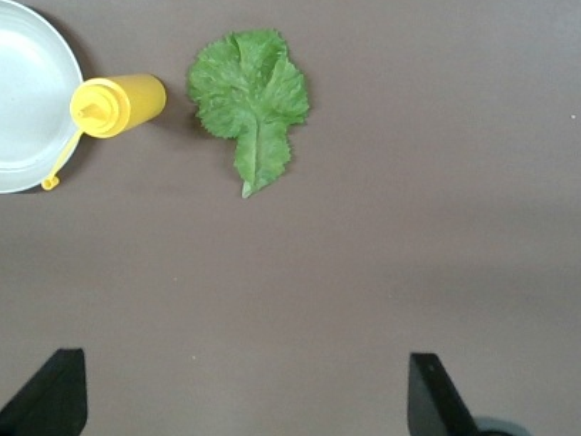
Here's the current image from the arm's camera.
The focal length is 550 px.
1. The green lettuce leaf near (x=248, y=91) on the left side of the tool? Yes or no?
yes
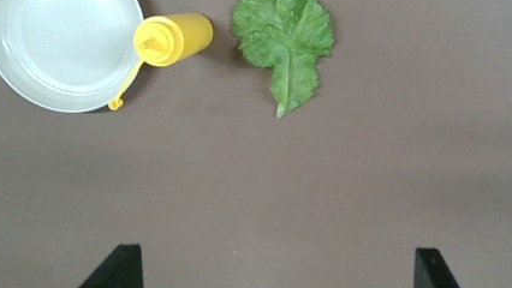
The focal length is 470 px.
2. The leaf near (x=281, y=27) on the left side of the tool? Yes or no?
yes
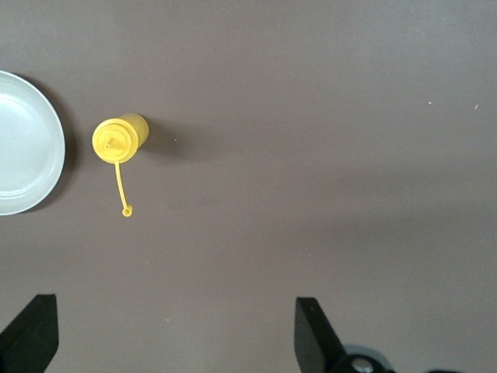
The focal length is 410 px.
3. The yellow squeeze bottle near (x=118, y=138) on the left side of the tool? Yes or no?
yes
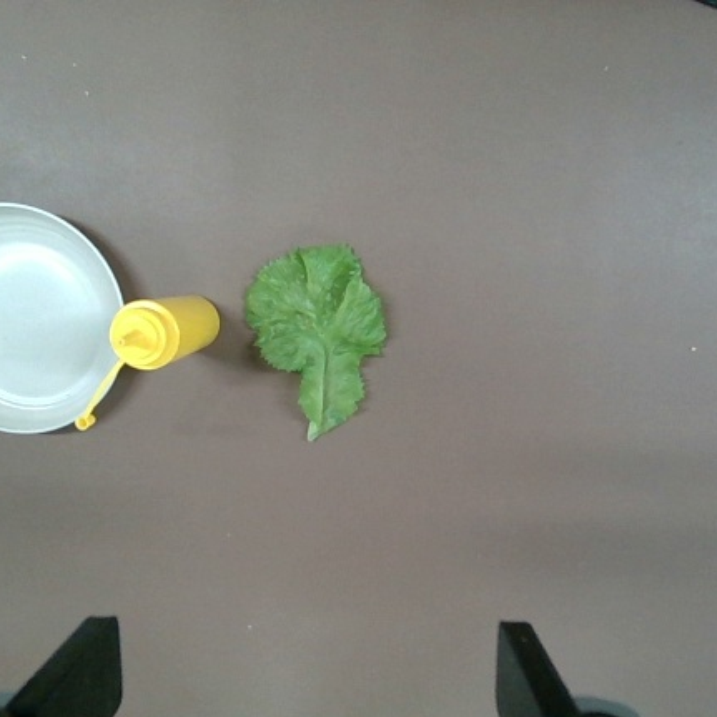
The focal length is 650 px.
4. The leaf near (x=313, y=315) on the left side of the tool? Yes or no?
yes
